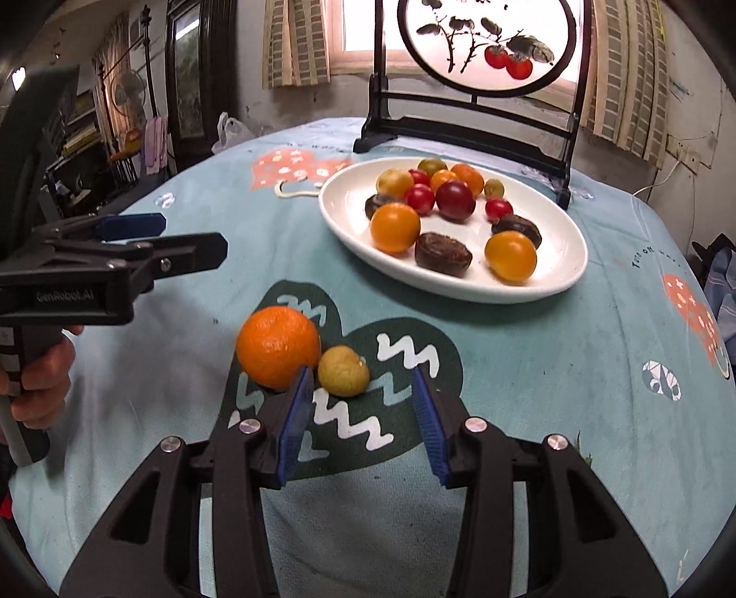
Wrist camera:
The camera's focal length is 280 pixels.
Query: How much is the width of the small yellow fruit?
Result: 2.9 cm
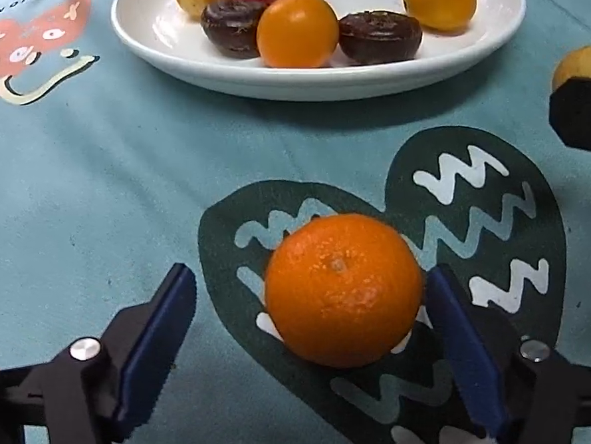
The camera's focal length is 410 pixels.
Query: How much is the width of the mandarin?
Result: 4.4 cm
